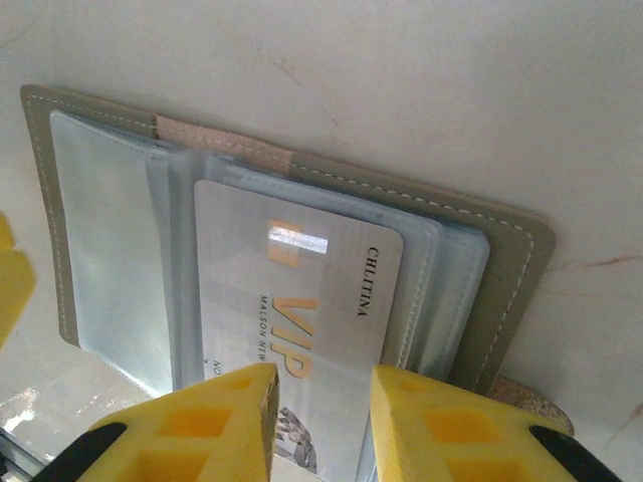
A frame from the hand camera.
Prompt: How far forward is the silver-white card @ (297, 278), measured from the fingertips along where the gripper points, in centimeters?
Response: 1.4

